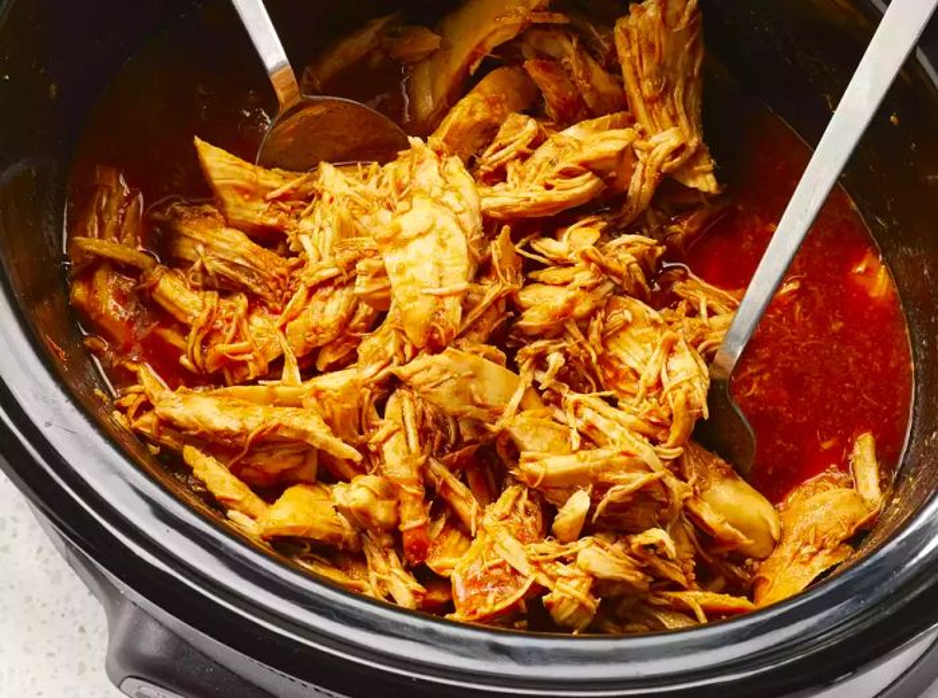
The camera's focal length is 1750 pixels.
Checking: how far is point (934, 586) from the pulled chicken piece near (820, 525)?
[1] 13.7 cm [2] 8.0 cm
[2]

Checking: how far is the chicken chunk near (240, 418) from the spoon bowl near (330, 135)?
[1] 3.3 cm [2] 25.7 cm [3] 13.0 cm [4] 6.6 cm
[3]

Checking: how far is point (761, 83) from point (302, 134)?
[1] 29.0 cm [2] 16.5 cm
[2]

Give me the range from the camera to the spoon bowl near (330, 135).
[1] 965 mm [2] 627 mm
[2]

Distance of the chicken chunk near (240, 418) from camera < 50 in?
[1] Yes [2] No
[1]

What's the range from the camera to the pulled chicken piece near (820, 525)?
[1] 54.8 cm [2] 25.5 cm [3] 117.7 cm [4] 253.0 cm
[1]

